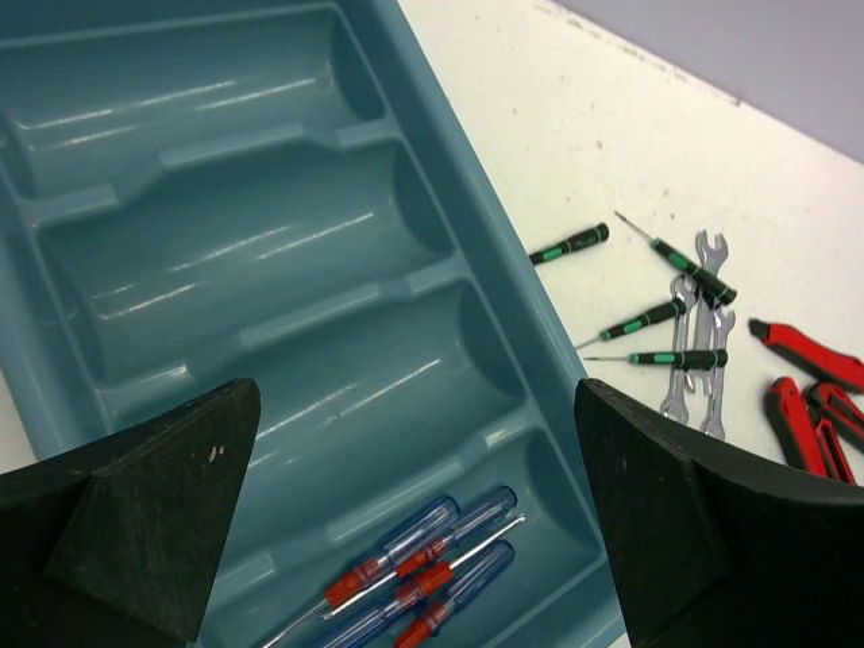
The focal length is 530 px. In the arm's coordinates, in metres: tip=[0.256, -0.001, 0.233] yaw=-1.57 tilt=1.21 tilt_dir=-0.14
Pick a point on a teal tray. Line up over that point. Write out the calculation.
Teal tray: pixel (247, 192)
Going straight down, the gripper lands at: (310, 451)
Offset right in the picture: about -0.058 m
Offset up in the picture: about 0.175 m
Picture right, in the arm's axes = (cos(yaw), sin(yaw)) = (cos(-1.57), sin(-1.57)) = (0.001, -1.000)
Picture up, in the arm's axes = (-sin(yaw), cos(yaw)) = (1.000, 0.001)
Move = offset right * picture right + offset up * picture up = -0.058 * (0.001, -1.000) + 0.175 * (1.000, 0.001) = (0.175, 0.058) m
New position = tip + move = (0.256, -0.001) + (0.175, 0.058) = (0.431, 0.057) m
Distance to move = sqrt(0.175^2 + 0.058^2) = 0.184 m
Lined up already (within 0.02 m)? 0.184 >= 0.02, so no
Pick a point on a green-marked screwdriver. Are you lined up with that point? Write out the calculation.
Green-marked screwdriver: pixel (689, 358)
Going straight down, the gripper lands at: (310, 451)
Offset right in the picture: about 0.340 m
Offset up in the picture: about 0.090 m
Picture right, in the arm's axes = (cos(yaw), sin(yaw)) = (cos(-1.57), sin(-1.57)) = (0.001, -1.000)
Picture up, in the arm's axes = (-sin(yaw), cos(yaw)) = (1.000, 0.001)
Move = offset right * picture right + offset up * picture up = 0.340 * (0.001, -1.000) + 0.090 * (1.000, 0.001) = (0.090, -0.340) m
New position = tip + move = (0.256, -0.001) + (0.090, -0.340) = (0.346, -0.341) m
Distance to move = sqrt(0.090^2 + (-0.340)^2) = 0.352 m
Lined up (within 0.02 m)? 0.352 >= 0.02, so no
